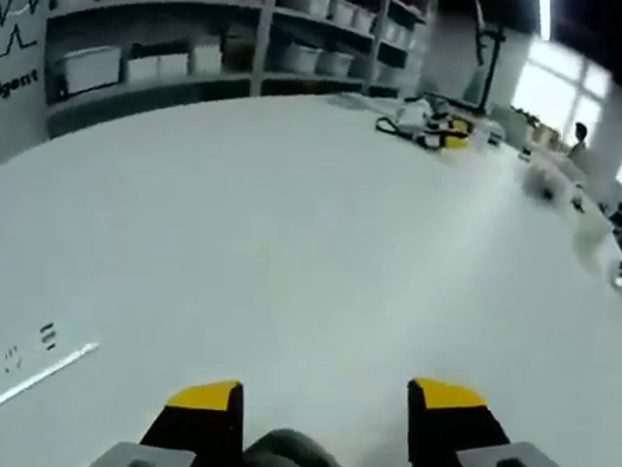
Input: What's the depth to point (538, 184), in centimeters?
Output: 59.1 cm
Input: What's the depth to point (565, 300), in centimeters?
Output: 27.0 cm
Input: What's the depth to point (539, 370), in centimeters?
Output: 18.3 cm
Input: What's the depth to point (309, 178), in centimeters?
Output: 39.9 cm
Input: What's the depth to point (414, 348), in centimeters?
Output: 19.7 cm
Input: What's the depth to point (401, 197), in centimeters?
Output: 40.0 cm
